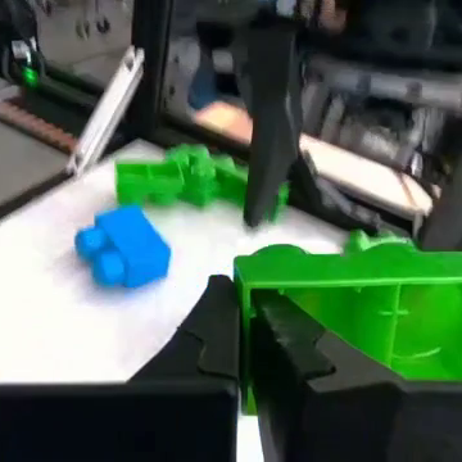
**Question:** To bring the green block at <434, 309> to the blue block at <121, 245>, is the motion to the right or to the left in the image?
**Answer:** left

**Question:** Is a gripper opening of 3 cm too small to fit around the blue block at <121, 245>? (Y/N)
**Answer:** Y

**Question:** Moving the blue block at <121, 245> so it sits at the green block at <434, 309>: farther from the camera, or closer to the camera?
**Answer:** closer

